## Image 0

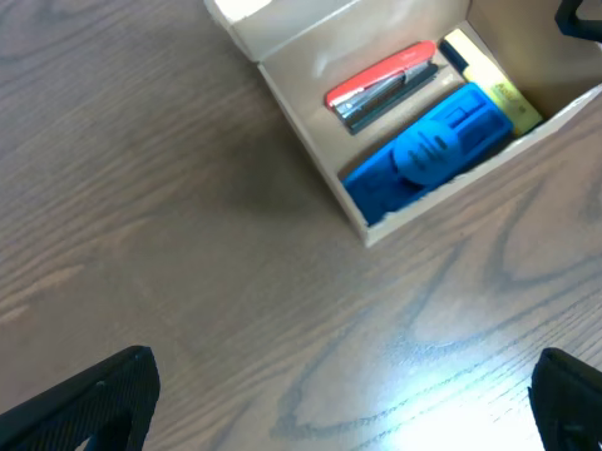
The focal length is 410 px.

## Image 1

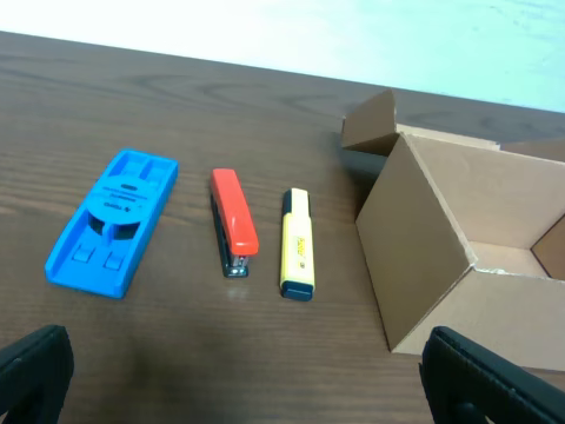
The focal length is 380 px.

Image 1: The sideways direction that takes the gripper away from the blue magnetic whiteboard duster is right.
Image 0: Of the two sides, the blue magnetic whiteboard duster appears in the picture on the right.
